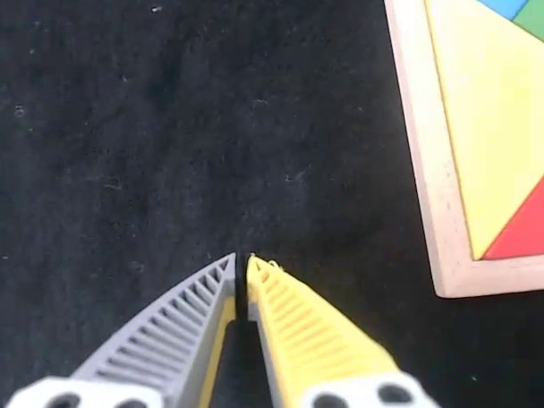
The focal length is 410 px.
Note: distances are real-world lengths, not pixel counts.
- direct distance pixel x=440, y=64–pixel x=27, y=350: 17.1 cm
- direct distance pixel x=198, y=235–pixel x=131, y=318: 3.6 cm
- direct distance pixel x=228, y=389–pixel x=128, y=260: 5.4 cm
